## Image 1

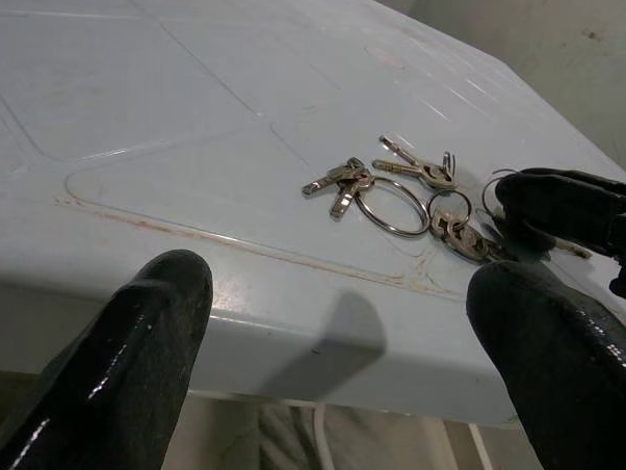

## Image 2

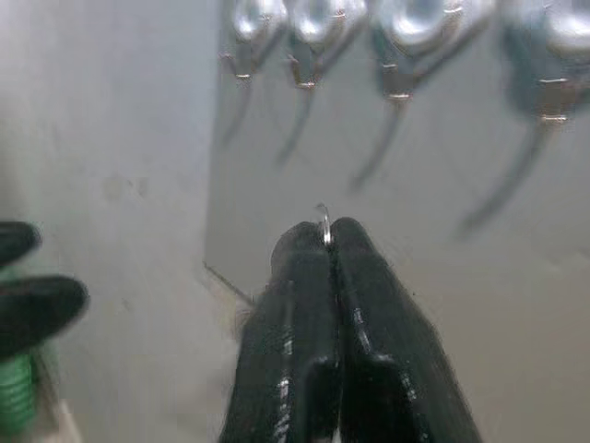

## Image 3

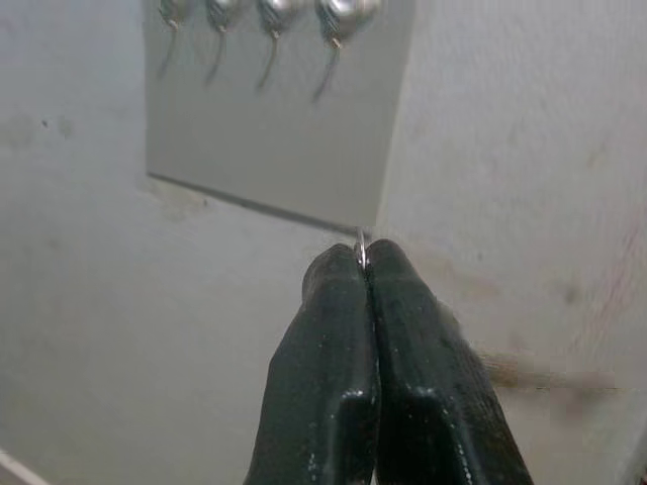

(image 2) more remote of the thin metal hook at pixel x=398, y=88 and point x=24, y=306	thin metal hook at pixel x=398, y=88
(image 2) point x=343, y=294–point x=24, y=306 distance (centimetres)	11.2
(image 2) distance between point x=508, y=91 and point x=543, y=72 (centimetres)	1.2
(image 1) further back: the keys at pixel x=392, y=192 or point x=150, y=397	keys at pixel x=392, y=192
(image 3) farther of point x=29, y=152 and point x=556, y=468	point x=29, y=152
